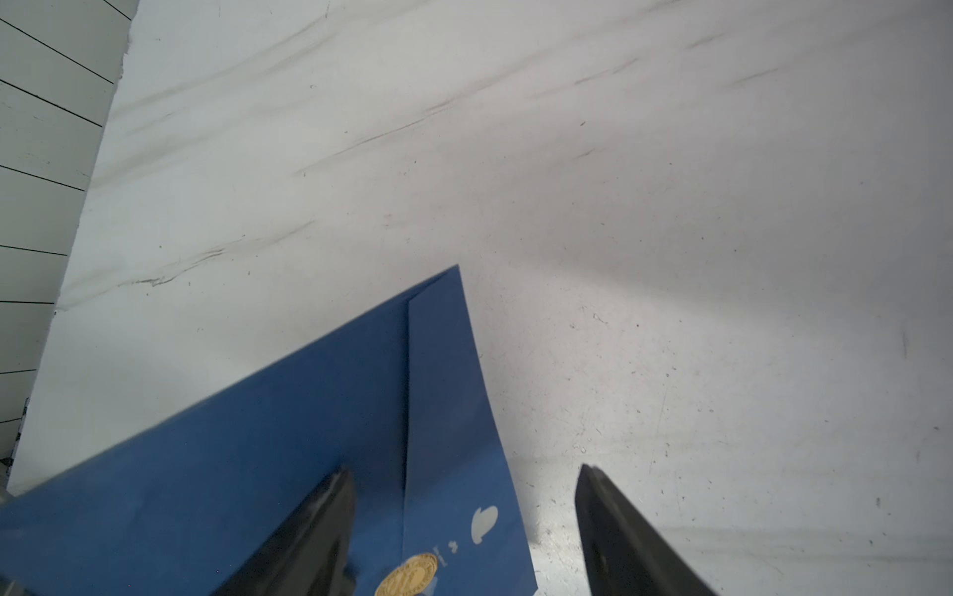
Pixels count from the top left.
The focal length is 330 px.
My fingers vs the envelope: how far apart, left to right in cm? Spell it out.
Left seven centimetres.

